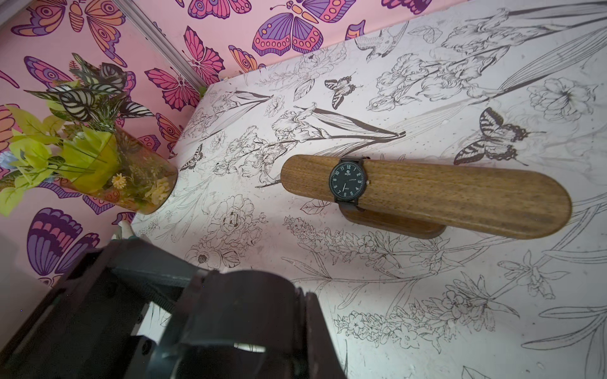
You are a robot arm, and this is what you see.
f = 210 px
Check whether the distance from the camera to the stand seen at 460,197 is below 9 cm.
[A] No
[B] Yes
[A] No
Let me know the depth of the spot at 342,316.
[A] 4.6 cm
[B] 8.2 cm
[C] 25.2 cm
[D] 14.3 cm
[C] 25.2 cm
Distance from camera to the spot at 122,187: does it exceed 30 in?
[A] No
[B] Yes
[A] No
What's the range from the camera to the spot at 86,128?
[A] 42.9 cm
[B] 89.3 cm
[A] 42.9 cm
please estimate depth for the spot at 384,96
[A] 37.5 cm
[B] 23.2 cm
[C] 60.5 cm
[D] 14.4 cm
[A] 37.5 cm
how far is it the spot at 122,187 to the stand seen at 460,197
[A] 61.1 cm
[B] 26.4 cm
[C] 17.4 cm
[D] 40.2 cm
[A] 61.1 cm
